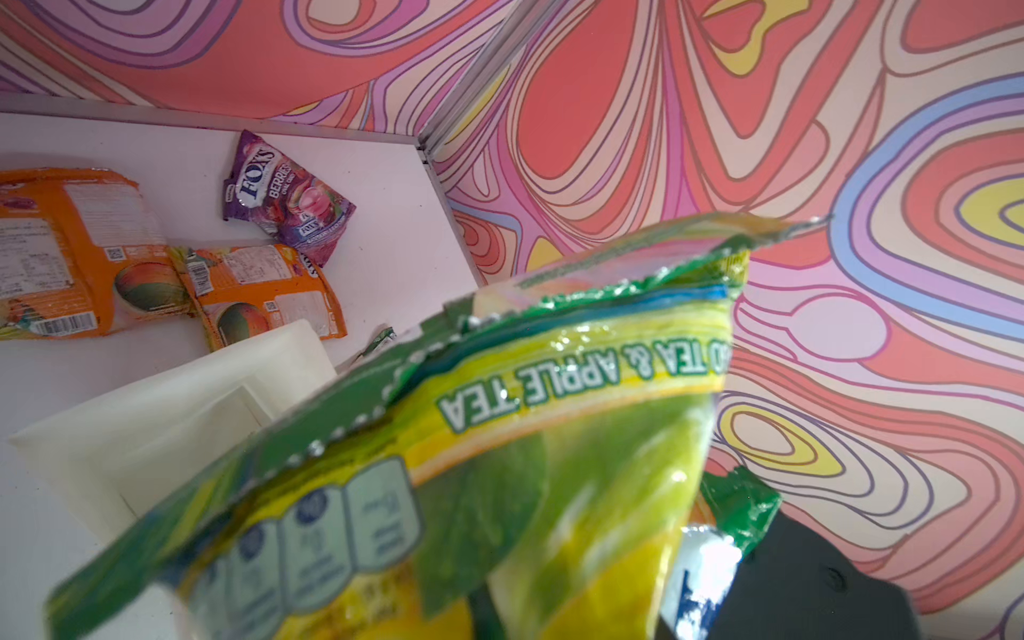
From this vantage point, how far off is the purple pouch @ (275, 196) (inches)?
It's roughly 18.4 inches from the lens.
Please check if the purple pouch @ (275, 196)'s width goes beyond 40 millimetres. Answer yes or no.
Yes.
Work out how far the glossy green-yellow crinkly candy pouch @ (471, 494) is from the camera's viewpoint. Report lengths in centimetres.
Approximately 6.6 centimetres.
